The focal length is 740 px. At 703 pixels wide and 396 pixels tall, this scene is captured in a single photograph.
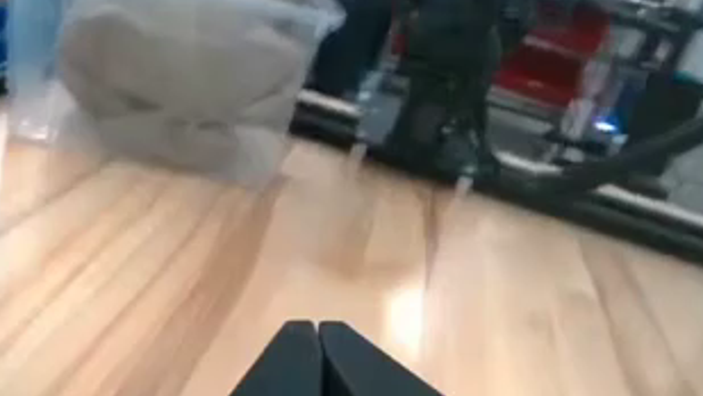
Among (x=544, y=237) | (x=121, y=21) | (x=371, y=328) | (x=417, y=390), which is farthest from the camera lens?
(x=544, y=237)

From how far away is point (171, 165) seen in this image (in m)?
0.585

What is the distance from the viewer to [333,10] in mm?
588

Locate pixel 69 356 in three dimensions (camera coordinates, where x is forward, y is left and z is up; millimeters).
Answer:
(341, 138, -77)

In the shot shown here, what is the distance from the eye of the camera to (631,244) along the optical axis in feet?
2.492

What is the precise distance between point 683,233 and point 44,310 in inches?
25.28

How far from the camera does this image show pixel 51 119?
554 mm

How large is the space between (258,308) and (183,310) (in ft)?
0.159

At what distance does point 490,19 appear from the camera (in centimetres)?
56.8

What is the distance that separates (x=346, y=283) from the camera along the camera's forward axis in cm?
49.9

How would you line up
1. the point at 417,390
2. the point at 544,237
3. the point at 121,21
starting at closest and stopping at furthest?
the point at 417,390
the point at 121,21
the point at 544,237

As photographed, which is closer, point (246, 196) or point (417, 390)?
point (417, 390)

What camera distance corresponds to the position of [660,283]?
2.238 ft

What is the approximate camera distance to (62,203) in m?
0.479

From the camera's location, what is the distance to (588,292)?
61.4cm

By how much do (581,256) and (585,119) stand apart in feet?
12.225

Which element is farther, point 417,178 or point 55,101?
point 417,178

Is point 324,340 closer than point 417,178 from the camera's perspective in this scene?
Yes

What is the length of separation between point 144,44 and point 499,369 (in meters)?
0.333

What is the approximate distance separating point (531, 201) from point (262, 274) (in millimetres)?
371

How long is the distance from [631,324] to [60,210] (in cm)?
42.7

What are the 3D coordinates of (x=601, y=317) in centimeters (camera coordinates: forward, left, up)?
(57.7, -18.4, -9.0)

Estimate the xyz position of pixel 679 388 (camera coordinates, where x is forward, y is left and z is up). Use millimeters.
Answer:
(510, -213, -126)
